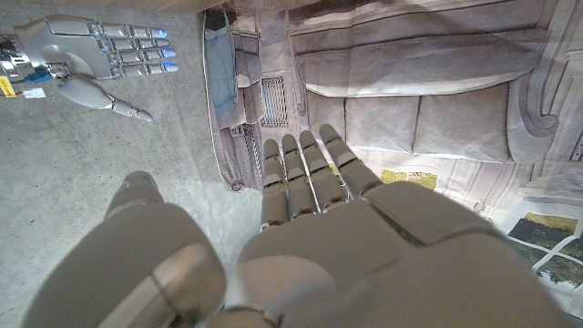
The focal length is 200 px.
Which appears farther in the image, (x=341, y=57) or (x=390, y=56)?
(x=341, y=57)

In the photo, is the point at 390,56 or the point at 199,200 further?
the point at 199,200

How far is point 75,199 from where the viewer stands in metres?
0.693

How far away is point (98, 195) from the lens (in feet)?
2.434

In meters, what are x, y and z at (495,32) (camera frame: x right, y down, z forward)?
(0.432, -0.260, 0.424)

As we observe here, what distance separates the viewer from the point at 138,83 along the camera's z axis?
0.788m

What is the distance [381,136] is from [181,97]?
84.2 centimetres

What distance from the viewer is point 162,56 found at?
405mm

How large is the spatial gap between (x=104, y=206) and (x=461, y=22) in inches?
46.40

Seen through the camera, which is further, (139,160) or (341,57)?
(139,160)

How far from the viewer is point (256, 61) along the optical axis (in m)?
0.806

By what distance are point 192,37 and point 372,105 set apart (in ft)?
2.727

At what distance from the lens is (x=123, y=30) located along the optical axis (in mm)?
351

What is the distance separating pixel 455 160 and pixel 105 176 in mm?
1113

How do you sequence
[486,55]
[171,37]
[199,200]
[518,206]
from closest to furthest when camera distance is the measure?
1. [486,55]
2. [518,206]
3. [171,37]
4. [199,200]

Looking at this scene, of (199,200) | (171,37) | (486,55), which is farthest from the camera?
(199,200)

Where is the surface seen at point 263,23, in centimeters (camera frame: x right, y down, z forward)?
(-8.1, -46.4, 70.8)

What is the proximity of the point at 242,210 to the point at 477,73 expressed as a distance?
1.273 metres

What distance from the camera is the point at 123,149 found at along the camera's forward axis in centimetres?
77.9

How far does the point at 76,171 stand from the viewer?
68.1 centimetres

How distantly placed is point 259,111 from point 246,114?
8.6cm

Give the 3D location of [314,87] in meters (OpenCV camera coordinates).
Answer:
(0.086, -0.234, 0.635)

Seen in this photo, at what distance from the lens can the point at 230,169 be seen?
1.168m
